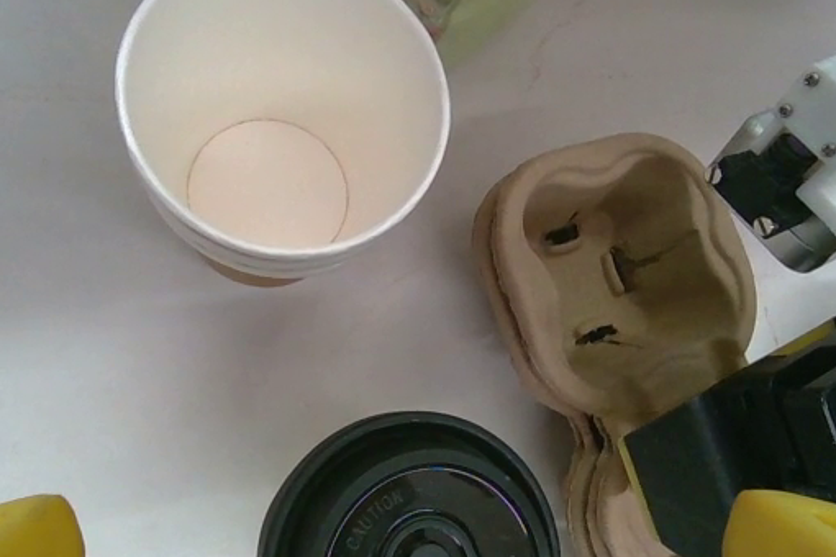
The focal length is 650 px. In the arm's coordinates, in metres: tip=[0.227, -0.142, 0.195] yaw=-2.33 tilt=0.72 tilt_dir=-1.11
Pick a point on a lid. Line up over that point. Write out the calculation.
Lid: pixel (407, 552)
Where the gripper would land: (311, 483)
Offset right in the image: about 0.025 m
Offset up in the image: about -0.018 m
Image right, in the arm's axes = (cos(yaw), sin(yaw)) = (cos(-2.33), sin(-2.33)) = (-0.688, -0.725)
Image up, in the arm's axes = (-sin(yaw), cos(yaw)) = (0.725, -0.688)
Move = offset right * image right + offset up * image up = 0.025 * (-0.688, -0.725) + (-0.018) * (0.725, -0.688) = (-0.030, -0.006) m
Goal = tip + move = (0.227, -0.142) + (-0.030, -0.006) = (0.197, -0.148) m
Length of the move = sqrt((-0.030)^2 + (-0.006)^2) = 0.031 m
Lined up to begin with (within 0.02 m)? 0.031 >= 0.02, so no
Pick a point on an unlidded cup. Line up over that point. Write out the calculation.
Unlidded cup: pixel (284, 110)
Where the gripper would land: (311, 483)
Offset right in the image: about -0.004 m
Offset up in the image: about 0.135 m
Image right, in the arm's axes = (cos(yaw), sin(yaw)) = (cos(-2.33), sin(-2.33)) = (-0.688, -0.725)
Image up, in the arm's axes = (-sin(yaw), cos(yaw)) = (0.725, -0.688)
Move = offset right * image right + offset up * image up = -0.004 * (-0.688, -0.725) + 0.135 * (0.725, -0.688) = (0.101, -0.090) m
Goal = tip + move = (0.227, -0.142) + (0.101, -0.090) = (0.328, -0.232) m
Length of the move = sqrt(0.101^2 + (-0.090)^2) = 0.135 m
Lined up to begin with (within 0.02 m)? 0.135 >= 0.02, so no
